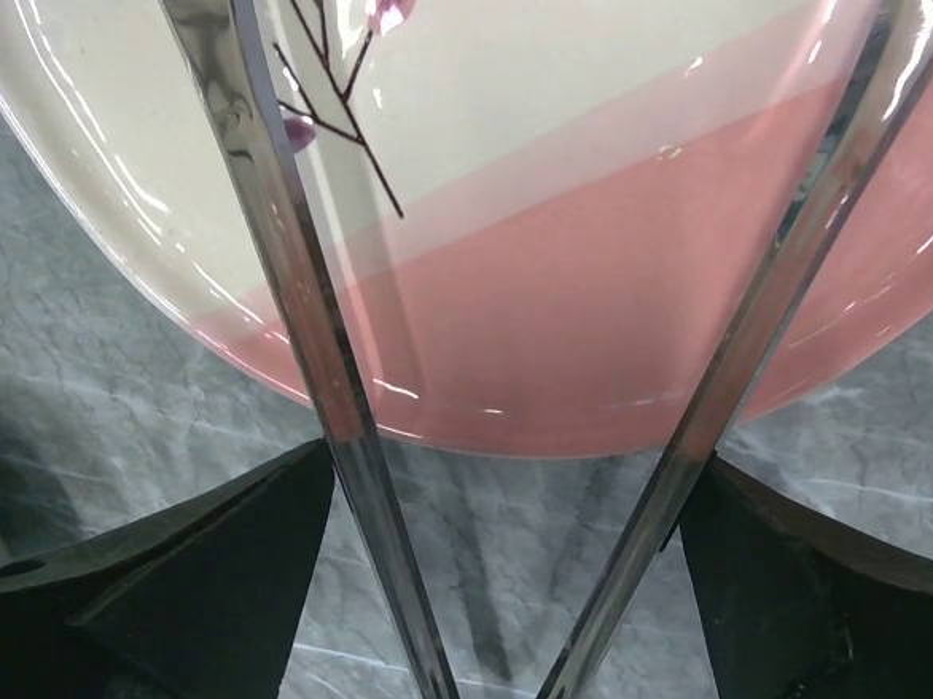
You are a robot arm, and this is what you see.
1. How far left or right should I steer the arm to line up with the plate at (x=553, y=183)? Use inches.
That's 0.4 inches right.
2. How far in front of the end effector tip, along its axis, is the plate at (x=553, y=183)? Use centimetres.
Close to 2.7 centimetres.
